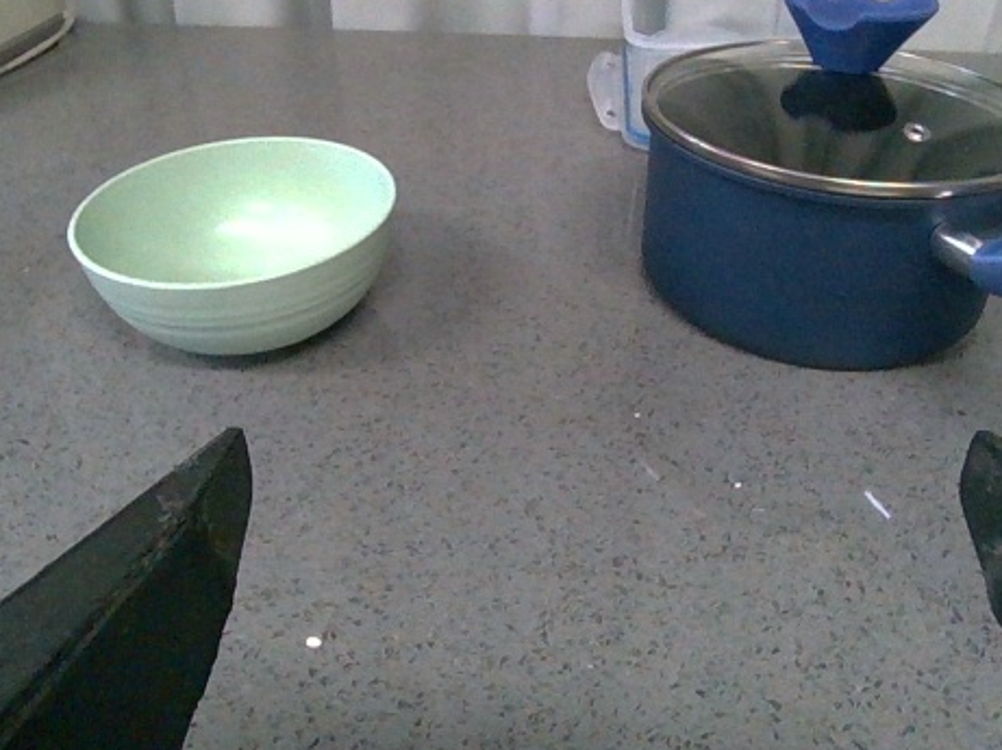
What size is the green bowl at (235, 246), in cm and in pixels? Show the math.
Real span ≈ 12.4 cm
Opposite edges: (70, 245), (385, 245)
Span in pixels = 385 - 70 = 315 px
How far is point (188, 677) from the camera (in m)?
0.085
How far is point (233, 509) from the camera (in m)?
0.094
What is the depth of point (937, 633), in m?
0.257
